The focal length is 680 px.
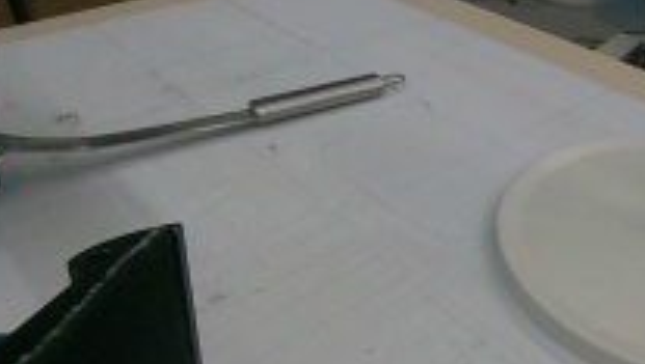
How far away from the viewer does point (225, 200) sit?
414mm

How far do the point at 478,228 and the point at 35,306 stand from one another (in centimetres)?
22.5

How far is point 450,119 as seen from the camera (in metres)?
0.48

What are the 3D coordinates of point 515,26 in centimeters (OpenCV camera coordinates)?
(18.2, -14.7, 62.5)

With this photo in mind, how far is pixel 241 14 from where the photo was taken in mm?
687

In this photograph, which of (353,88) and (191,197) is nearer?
(191,197)

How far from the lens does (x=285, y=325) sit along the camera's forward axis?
0.32 m

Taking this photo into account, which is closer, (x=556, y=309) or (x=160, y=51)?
(x=556, y=309)

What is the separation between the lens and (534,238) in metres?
0.34

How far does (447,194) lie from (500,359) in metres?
0.13

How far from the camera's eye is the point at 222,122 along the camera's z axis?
481 mm

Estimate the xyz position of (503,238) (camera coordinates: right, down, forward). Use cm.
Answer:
(9.3, 2.9, 33.9)

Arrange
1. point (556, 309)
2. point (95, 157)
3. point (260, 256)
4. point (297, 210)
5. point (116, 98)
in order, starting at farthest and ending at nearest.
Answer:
point (116, 98) > point (95, 157) > point (297, 210) > point (260, 256) > point (556, 309)

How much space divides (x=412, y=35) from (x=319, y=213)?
27.9cm

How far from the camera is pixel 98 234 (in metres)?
0.39

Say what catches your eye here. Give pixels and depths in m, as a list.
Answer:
- spoon (169, 129): 0.470 m

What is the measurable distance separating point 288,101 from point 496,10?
89.06 inches

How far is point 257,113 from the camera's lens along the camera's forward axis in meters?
0.48
